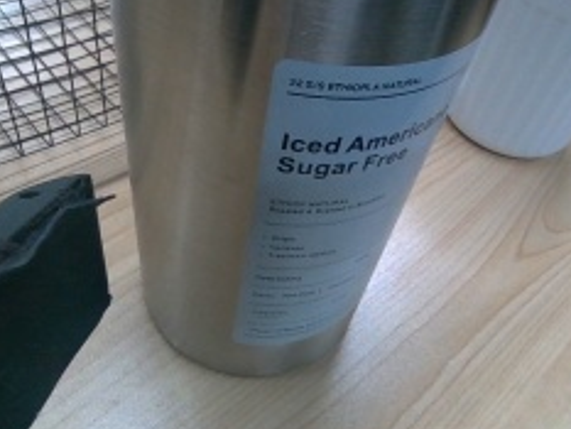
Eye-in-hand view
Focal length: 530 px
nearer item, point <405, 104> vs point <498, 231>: point <405, 104>
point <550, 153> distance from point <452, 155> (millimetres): 58
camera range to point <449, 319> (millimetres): 223
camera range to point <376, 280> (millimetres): 232
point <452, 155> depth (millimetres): 293
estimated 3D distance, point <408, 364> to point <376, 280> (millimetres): 39
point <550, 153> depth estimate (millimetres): 295
